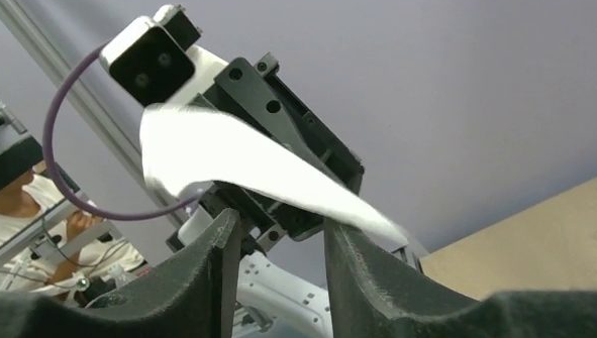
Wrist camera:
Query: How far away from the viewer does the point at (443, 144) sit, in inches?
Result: 27.4 inches
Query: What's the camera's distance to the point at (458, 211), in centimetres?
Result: 74.4 centimetres
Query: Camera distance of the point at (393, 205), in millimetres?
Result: 748 millimetres
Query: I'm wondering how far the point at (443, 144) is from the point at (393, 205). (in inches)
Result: 5.2 inches
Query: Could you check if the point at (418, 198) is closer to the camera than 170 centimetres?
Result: yep
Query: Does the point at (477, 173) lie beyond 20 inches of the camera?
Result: yep
